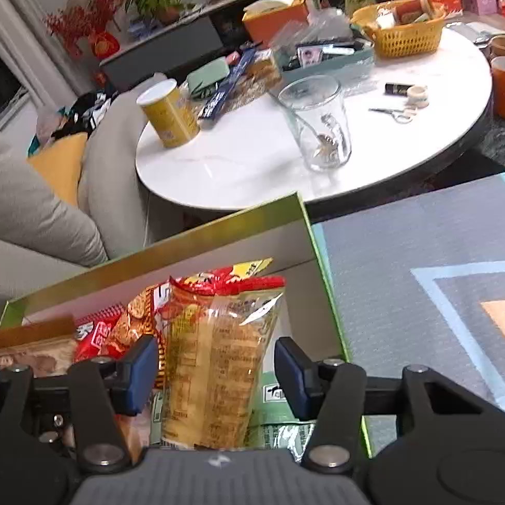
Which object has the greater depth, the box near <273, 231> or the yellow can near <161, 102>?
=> the yellow can
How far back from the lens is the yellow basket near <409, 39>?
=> 57.7 cm
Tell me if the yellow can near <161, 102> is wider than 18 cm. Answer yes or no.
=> no
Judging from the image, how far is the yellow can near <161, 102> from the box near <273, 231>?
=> 50.1 cm
